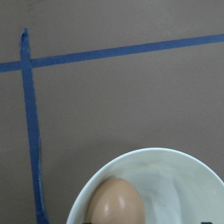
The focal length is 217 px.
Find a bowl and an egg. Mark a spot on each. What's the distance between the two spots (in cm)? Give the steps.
Bowl: at (168, 155), depth ~ 17.1 cm
Egg: at (116, 201), depth ~ 15.3 cm
Gap across the image ~ 4.9 cm
Depth gap = 17.1 - 15.3 = 1.8 cm
Distance = sqrt(gap across the image**2 + depth gap**2) = sqrt(4.9**2 + 1.8**2) = 5.2 cm
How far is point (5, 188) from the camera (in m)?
0.181
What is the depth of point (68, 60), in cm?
22.1
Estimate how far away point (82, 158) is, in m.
0.195
